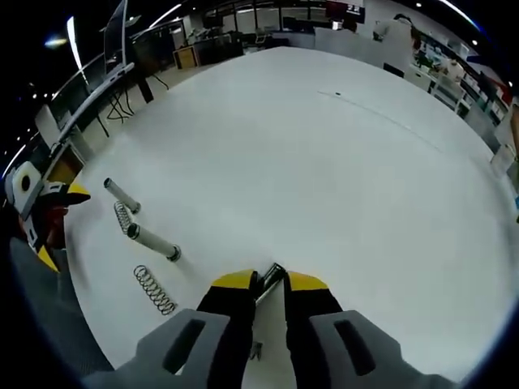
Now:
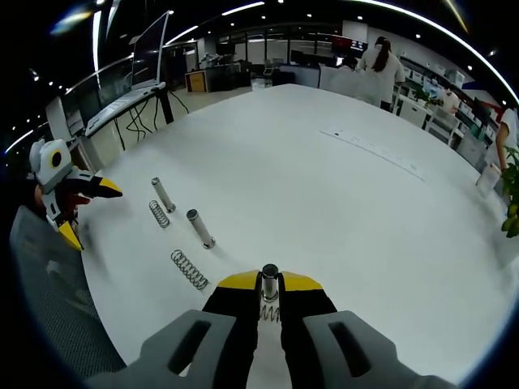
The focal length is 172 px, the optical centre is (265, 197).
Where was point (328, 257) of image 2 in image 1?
[329, 267]
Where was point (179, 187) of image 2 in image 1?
[147, 178]
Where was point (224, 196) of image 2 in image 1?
[194, 185]
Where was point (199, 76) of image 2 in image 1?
[187, 52]
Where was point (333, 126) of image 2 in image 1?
[333, 86]
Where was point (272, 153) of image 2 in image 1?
[257, 121]
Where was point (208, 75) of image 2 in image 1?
[197, 50]
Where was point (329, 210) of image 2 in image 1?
[332, 196]
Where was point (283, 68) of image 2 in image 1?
[276, 35]
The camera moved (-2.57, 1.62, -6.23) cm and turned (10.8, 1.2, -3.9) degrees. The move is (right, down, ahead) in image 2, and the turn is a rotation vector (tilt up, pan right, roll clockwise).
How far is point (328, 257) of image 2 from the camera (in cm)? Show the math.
Match in image 1: (329, 267)
Lens distortion: too large to triangulate
Depth by eye ≈ 17.7 cm
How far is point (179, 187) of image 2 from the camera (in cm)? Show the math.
Match in image 1: (147, 178)
Lens distortion: too large to triangulate
Depth by eye ≈ 25.9 cm
